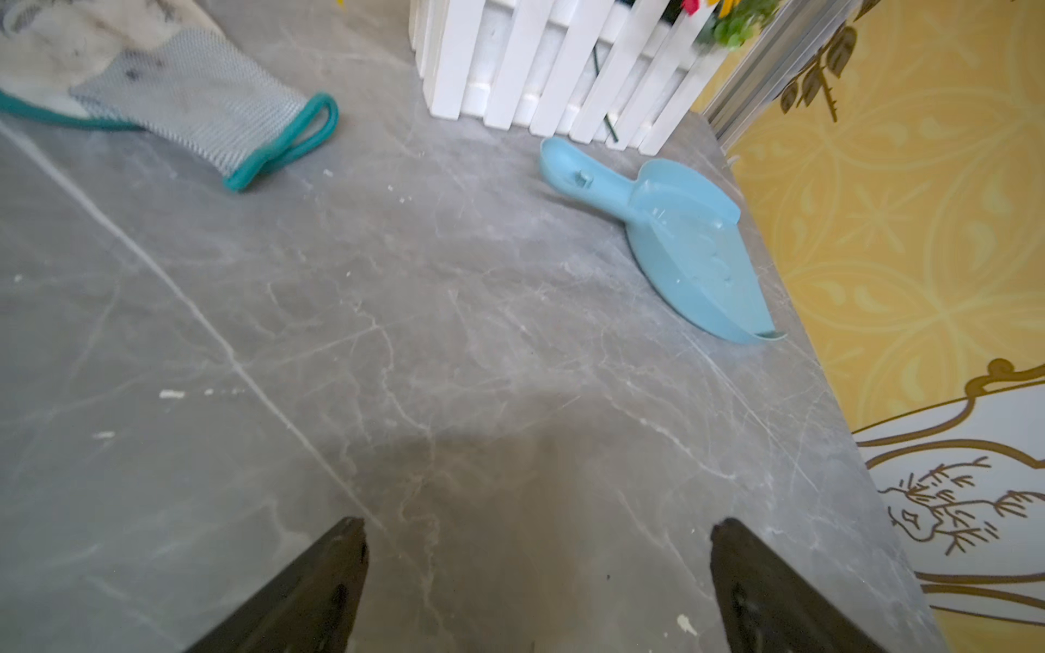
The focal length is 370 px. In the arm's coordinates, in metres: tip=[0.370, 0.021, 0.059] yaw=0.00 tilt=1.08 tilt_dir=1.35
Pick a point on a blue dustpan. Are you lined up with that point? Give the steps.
Blue dustpan: pixel (680, 216)
Where the gripper would land if lowered straight down: (477, 550)
Offset right in the image ≈ 0.142 m
Offset up in the image ≈ 0.220 m
Image right, in the arm's axes = (cos(yaw), sin(yaw)) = (cos(0.00), sin(0.00)) = (1.000, 0.000)
Image up, in the arm's axes = (-sin(yaw), cos(yaw)) = (0.000, 1.000)
Move = offset right × image right + offset up × image up = 0.142 × (1.000, 0.000) + 0.220 × (0.000, 1.000) = (0.142, 0.220) m
Target = tip + move = (0.370, 0.021) + (0.142, 0.220) = (0.512, 0.241) m
Length of the move = √(0.142² + 0.220²) = 0.262 m
Lined up (within 0.02 m)? 0.262 ≥ 0.02, so no
